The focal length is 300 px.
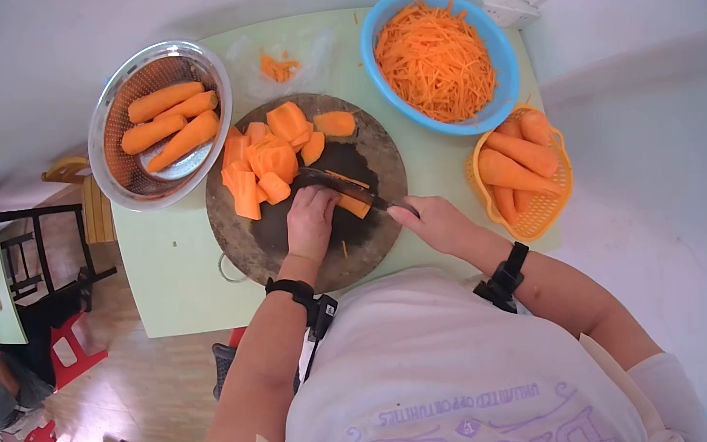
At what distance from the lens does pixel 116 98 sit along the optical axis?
38.4cm

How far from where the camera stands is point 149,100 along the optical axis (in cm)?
42.1

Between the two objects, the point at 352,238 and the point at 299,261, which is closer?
the point at 299,261

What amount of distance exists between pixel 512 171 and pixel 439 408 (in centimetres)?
42.1

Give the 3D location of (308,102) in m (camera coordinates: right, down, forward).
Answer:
(-0.075, -0.202, 0.472)

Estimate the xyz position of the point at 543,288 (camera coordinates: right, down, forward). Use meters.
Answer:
(0.228, 0.077, 0.294)

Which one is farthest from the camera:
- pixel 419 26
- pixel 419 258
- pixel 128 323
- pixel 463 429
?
pixel 128 323

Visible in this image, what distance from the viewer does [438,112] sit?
48.1 cm

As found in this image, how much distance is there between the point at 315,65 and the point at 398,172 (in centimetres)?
23.9

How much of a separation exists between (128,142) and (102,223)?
0.73 metres

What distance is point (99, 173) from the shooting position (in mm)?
370

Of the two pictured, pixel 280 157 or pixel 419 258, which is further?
pixel 419 258

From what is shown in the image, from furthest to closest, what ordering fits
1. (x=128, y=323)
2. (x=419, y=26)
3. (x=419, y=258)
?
1. (x=128, y=323)
2. (x=419, y=258)
3. (x=419, y=26)

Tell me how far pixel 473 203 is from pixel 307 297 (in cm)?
37.5

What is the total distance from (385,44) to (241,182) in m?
0.34

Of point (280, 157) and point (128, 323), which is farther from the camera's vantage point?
point (128, 323)

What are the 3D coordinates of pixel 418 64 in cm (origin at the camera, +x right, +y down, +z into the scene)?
(10.6, -25.5, 42.4)

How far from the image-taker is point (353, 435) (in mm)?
152

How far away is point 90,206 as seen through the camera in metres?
0.83

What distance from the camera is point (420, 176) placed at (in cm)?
55.5

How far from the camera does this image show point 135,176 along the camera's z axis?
44.4 centimetres

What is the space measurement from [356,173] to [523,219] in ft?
1.17

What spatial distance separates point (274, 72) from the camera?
1.580ft
